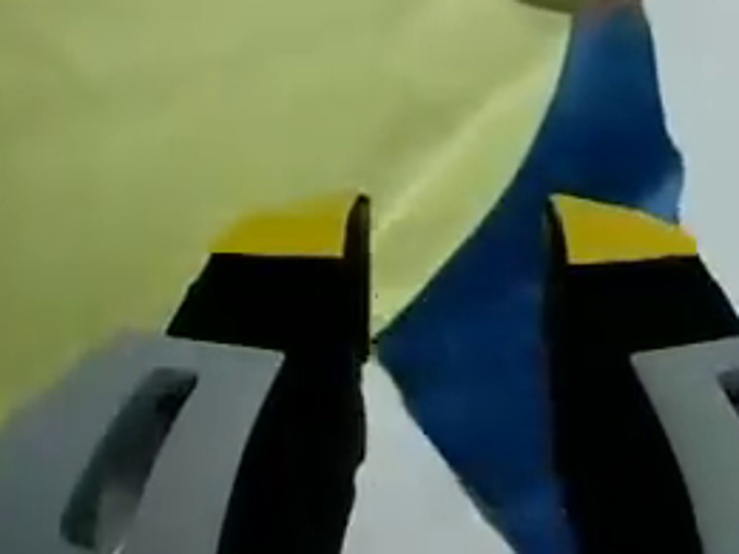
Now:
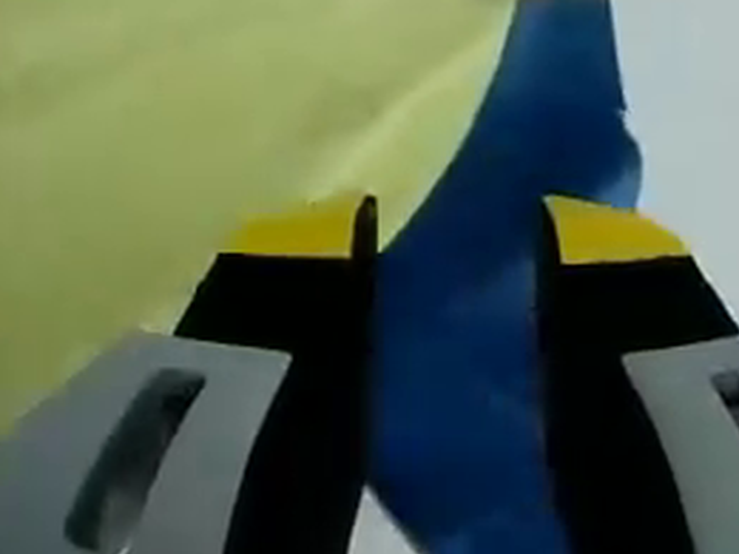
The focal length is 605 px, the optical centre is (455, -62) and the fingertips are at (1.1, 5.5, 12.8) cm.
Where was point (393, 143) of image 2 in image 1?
[462, 160]
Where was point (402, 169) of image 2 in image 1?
[468, 184]
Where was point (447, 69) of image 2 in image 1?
[509, 93]
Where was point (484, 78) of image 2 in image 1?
[543, 102]
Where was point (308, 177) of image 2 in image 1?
[387, 189]
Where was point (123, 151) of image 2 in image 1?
[210, 160]
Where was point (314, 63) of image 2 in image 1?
[389, 84]
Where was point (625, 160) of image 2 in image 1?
[667, 184]
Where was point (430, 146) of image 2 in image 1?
[494, 164]
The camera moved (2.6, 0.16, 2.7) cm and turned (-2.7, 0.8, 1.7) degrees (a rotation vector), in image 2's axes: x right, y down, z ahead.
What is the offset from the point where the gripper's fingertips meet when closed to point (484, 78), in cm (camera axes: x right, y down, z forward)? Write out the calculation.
Match in image 1: (543, 102)
Lens distortion: small
With the camera's turn undone = (543, 102) rotated by (2.7, -0.8, -1.7) degrees = (538, 69)
Parallax in x = 538 - 484 = 54 px
Pixels from centre = 538 - 455 = 83 px
Depth = (focal length · move right - pixels from centre · move ahead) / parallax = (605 · 2.6 - 83 · 2.7) / 54 = (1573 - 224.1) / 54 = 1348.9 / 54 = 25.0 cm
Right of the camera = (x - centre x) · depth / focal length = (484 - 455) · 25.0 / 605 = 1.2 cm
Down from the camera = (y - centre y) · depth / focal length = (78 - (-62)) · 25.0 / 605 = 5.8 cm
Offset = (right, down, depth) - fingertips = (1.2, 5.8, 25.0) - (1.1, 5.5, 12.8) = (0.1, 0.3, 12.2) cm
Would closing now pinch that exact spot? no
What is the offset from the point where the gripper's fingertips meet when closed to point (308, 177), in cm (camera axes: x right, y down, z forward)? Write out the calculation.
Match in image 1: (387, 189)
Lens distortion: too large to triangulate
Estimated depth ≈ 19.7 cm
Right of the camera ≈ -5.2 cm
Down from the camera ≈ 8.5 cm
Offset = (right, down, depth) - fingertips = (-5.2, 8.5, 19.7) - (1.1, 5.5, 12.8) = (-6.3, 3.0, 6.9) cm
Would closing now pinch that exact spot? no
